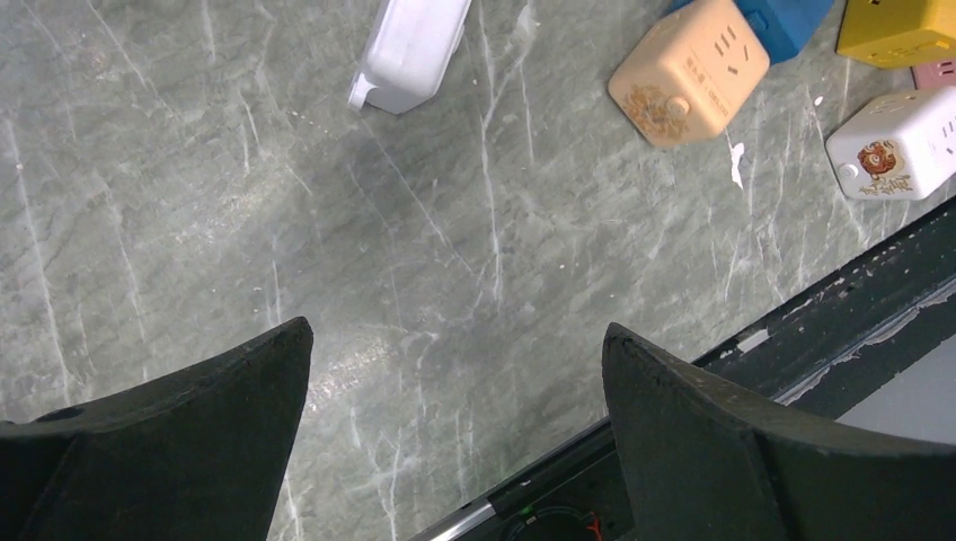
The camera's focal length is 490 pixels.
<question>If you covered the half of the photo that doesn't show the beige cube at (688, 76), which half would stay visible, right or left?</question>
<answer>right</answer>
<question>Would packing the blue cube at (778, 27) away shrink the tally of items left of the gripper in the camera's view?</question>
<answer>no</answer>
